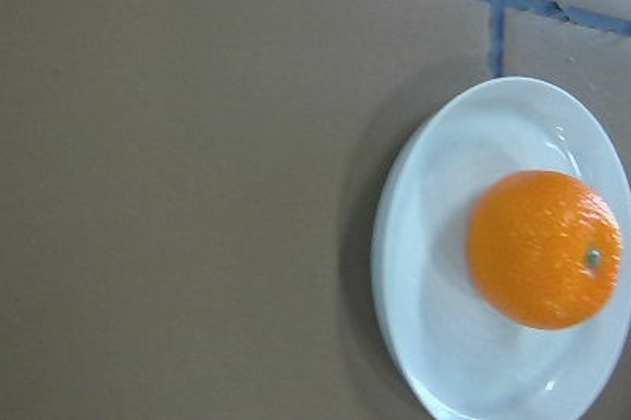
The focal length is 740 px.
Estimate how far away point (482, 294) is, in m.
0.38
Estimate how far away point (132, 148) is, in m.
0.29
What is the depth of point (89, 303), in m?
0.28
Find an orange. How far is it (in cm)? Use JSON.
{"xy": [547, 251], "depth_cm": 36.1}
